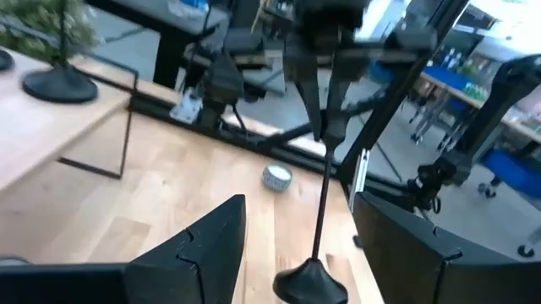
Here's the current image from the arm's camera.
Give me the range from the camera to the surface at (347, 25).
Its depth is about 229 mm.
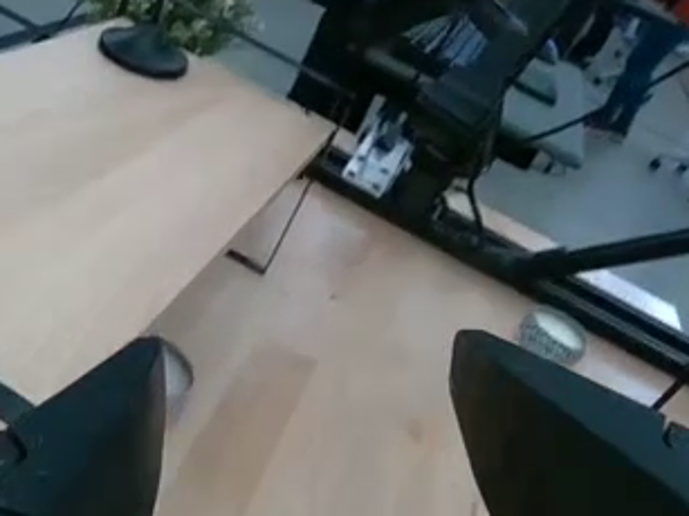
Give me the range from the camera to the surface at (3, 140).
Its depth is about 359 mm.
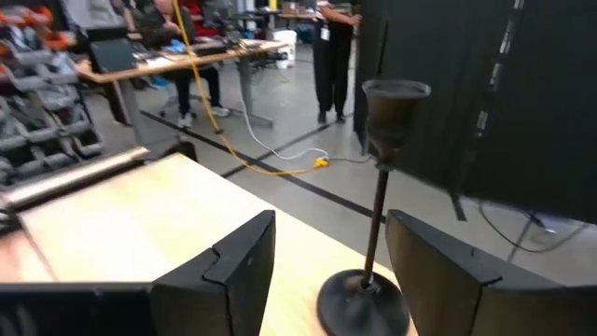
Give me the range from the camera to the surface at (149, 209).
Its depth is about 339 mm.
